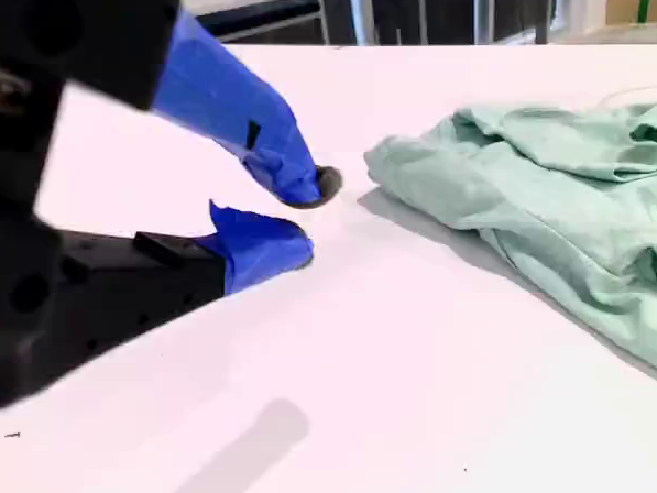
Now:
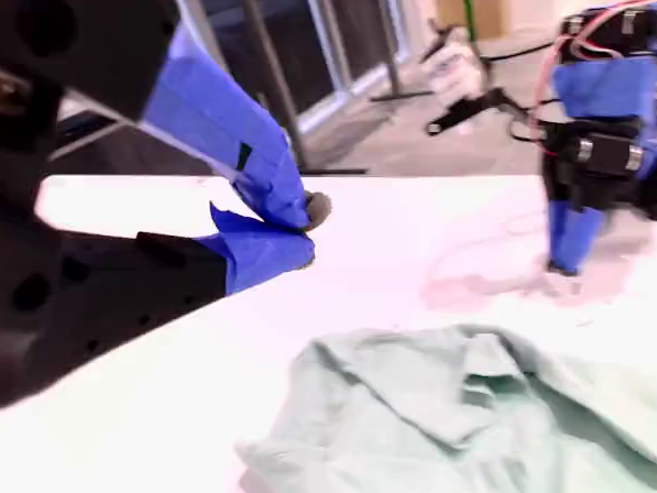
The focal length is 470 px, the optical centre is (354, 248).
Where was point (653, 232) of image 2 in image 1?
out of view
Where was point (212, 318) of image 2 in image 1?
[328, 119]
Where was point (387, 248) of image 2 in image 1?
[542, 80]
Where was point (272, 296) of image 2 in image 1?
[395, 108]
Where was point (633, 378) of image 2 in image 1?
out of view
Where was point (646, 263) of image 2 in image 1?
out of view
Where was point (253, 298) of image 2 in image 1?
[374, 109]
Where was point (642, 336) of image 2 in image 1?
out of view
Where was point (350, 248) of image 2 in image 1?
[495, 80]
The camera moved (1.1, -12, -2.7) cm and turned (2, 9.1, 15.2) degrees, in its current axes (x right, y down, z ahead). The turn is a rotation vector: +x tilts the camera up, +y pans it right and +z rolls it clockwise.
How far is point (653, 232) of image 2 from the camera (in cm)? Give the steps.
In image 1: out of view, so can't triangulate
Depth by eye ~ 26.7 cm
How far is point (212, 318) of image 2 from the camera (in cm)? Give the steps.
In image 1: (328, 119)
Lens distortion: too large to triangulate
Depth by eye ~ 32.6 cm
